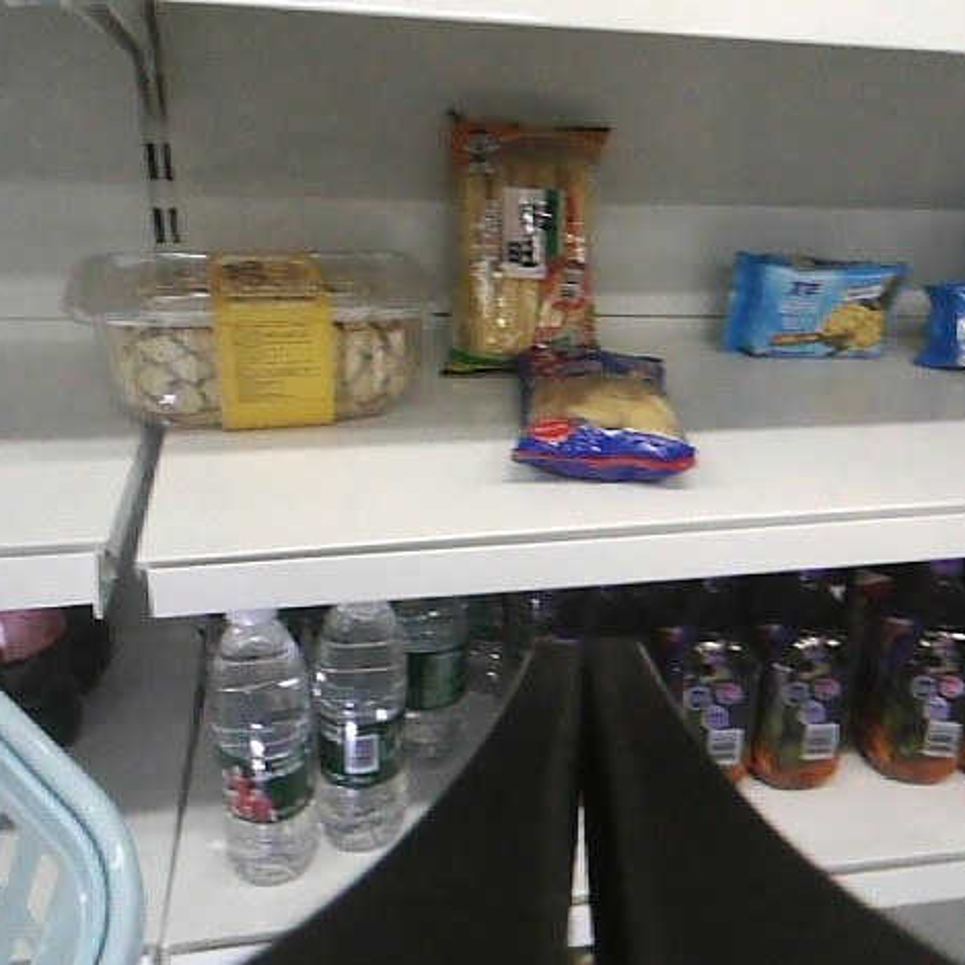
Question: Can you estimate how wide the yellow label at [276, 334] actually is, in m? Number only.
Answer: 0.072

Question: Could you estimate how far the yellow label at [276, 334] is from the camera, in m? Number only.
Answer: 0.652

